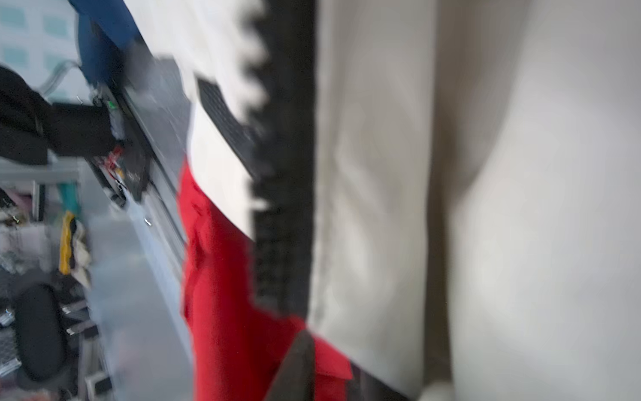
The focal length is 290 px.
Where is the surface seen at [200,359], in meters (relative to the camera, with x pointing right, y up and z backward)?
(-0.047, -0.058, -0.120)

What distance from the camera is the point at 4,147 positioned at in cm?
28.7

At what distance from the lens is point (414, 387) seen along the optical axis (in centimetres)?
7.2

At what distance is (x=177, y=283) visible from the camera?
29.9 cm

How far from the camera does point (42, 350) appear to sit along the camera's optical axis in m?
1.17

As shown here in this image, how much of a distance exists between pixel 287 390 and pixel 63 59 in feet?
2.34

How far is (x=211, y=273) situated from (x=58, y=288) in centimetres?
163.0

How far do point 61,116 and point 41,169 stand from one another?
421 millimetres

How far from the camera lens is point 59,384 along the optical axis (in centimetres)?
119.0

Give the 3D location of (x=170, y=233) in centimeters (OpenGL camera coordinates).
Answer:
(-14.9, -3.0, -30.2)

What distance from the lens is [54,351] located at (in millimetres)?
1170

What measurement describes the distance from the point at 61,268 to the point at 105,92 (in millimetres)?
516

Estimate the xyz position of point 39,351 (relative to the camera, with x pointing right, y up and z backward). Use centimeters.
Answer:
(-104.0, -52.1, -116.7)

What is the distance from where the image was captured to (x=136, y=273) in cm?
40.2

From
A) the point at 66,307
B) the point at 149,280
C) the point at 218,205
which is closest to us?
the point at 218,205

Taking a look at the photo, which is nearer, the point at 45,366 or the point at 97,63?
the point at 97,63

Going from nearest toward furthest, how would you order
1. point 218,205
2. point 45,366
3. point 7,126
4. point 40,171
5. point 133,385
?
1. point 218,205
2. point 7,126
3. point 133,385
4. point 40,171
5. point 45,366

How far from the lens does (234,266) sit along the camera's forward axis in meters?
0.13

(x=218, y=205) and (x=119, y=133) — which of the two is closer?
(x=218, y=205)

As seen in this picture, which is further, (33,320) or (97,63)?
(33,320)

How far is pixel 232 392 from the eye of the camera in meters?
0.11

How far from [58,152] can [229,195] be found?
0.29 metres

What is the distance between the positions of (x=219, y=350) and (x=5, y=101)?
306mm
